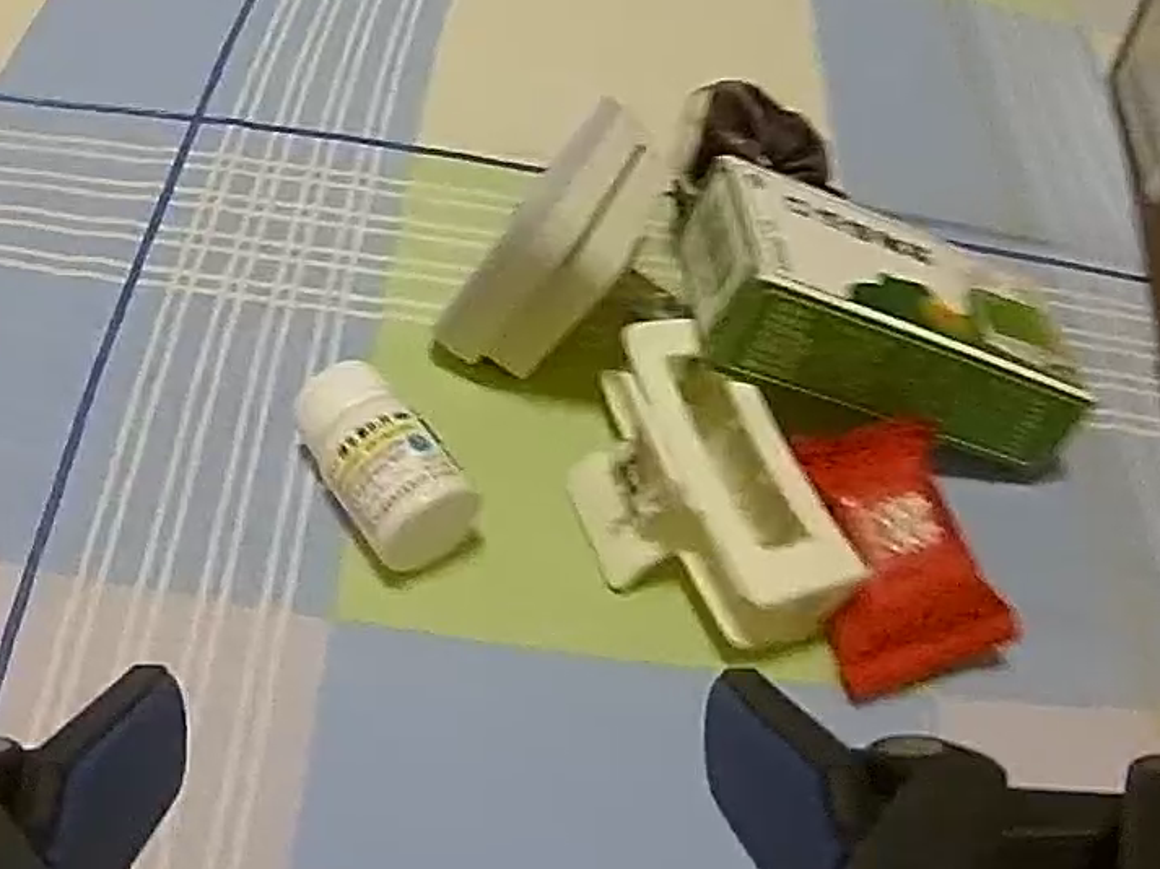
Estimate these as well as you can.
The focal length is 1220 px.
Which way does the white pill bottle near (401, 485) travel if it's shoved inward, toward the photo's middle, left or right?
Right
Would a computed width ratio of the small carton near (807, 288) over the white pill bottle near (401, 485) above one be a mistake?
No
